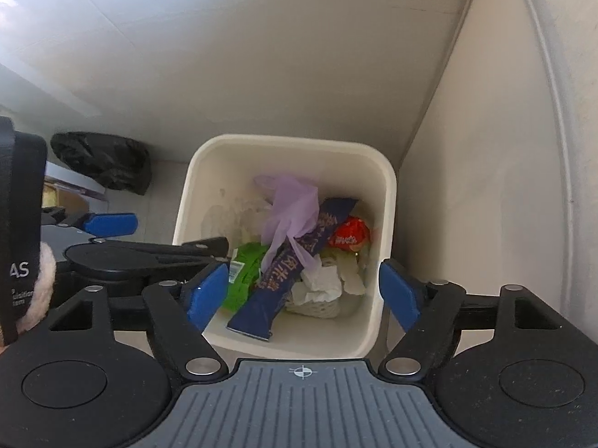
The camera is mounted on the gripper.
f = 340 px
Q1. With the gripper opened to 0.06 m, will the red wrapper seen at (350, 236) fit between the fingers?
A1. Yes

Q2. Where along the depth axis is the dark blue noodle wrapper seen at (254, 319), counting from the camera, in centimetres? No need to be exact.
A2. Close to 34 cm.

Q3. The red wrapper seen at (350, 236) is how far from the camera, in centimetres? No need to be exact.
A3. Roughly 43 cm from the viewpoint.

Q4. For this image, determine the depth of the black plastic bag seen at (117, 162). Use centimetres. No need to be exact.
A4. 67 cm.

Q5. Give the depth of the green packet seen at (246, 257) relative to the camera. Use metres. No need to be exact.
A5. I'd estimate 0.41 m.

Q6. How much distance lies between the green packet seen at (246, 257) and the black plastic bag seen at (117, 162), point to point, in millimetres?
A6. Roughly 455 mm.

